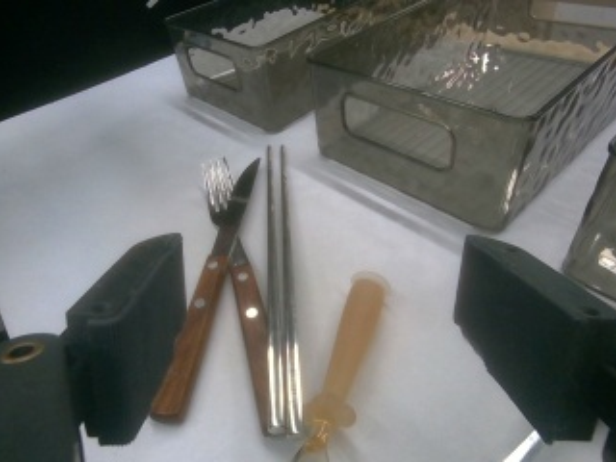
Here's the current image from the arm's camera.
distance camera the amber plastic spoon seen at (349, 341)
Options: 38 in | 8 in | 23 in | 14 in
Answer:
8 in
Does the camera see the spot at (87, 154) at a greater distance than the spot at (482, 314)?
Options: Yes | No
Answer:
Yes
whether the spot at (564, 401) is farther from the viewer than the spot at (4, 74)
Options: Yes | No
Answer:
No
